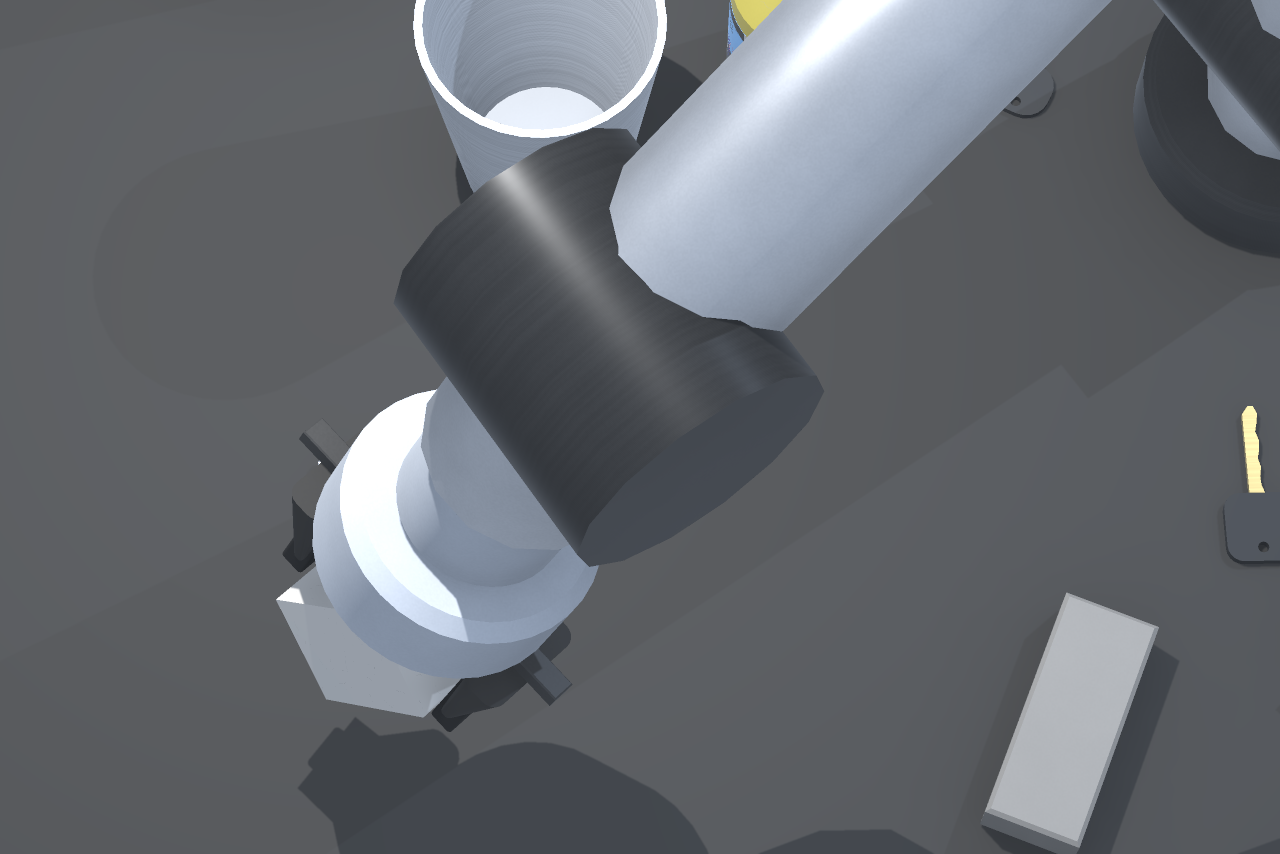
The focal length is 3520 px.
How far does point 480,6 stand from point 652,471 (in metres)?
0.37

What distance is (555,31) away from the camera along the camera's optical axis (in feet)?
4.21

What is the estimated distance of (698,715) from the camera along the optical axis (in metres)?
1.24

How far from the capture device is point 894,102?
3.002 ft

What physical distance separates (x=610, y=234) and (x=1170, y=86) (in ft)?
1.34

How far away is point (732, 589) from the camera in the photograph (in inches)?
49.38

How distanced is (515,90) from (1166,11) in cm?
24.4

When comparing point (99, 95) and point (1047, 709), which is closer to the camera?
point (1047, 709)

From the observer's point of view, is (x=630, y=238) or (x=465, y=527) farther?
(x=465, y=527)

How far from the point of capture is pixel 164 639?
1.25m

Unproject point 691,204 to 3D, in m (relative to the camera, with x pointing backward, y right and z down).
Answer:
(-0.929, 0.014, -0.059)

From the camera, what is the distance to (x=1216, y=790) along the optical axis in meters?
1.23

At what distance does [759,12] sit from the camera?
1.24 meters

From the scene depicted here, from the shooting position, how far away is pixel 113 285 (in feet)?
4.24

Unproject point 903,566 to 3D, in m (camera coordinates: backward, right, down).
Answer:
(-1.258, 0.094, 0.050)

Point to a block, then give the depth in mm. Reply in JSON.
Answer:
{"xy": [1069, 726], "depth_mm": 1216}

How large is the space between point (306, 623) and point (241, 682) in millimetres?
101

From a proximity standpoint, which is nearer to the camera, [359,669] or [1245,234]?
[359,669]
